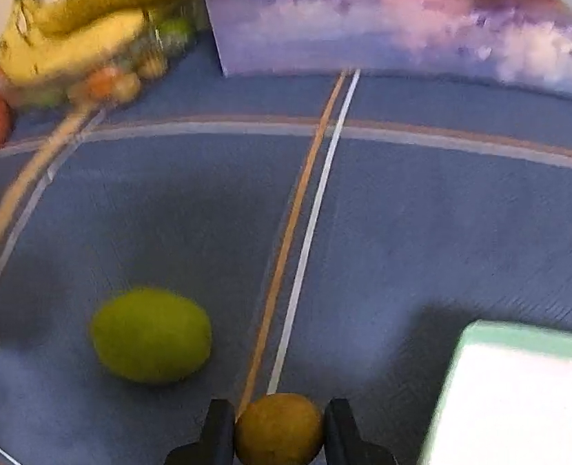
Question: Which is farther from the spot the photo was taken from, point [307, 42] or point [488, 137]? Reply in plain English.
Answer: It's point [307, 42].

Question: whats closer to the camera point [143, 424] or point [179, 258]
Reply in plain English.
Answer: Point [143, 424], by the look of it.

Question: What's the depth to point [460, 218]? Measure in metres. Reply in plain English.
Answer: Looks like 0.184 m.

